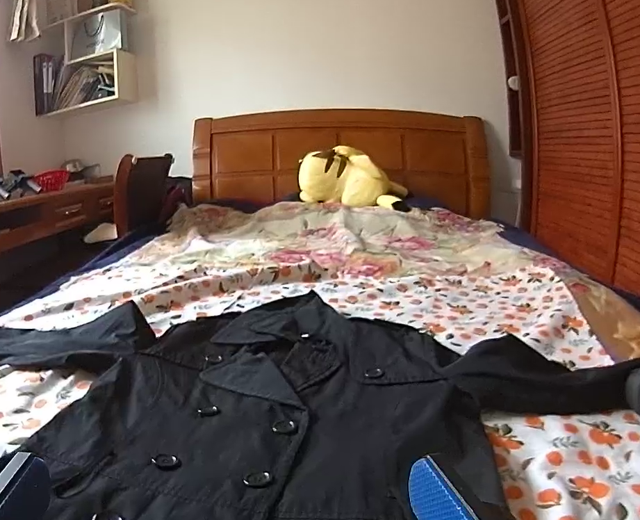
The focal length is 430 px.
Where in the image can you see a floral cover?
(337, 249)

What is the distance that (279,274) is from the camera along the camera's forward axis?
93.8cm

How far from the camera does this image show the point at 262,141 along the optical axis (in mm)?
2009

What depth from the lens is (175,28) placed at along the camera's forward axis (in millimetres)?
2022

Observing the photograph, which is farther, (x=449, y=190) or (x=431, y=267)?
(x=449, y=190)

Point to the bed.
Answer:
(602, 507)

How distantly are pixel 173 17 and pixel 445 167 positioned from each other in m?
1.588

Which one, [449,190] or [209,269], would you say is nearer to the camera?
[209,269]

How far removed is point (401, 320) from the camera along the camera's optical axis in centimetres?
73.0

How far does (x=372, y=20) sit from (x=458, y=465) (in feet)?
6.915

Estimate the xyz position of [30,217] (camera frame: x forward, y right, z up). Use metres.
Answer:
(1.438, -1.117, 0.209)

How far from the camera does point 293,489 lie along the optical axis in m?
0.302

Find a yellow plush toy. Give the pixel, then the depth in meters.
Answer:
(347, 177), 1.761 meters

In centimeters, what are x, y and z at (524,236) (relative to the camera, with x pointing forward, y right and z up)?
(144.5, 74.3, 11.1)

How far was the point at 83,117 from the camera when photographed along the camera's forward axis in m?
2.152

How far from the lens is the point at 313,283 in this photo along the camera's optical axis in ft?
3.114

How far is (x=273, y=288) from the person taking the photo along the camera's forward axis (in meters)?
0.890

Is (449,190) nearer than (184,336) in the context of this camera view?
No

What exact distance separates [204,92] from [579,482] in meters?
2.221

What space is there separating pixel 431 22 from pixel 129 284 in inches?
74.01

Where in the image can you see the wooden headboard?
(434, 156)
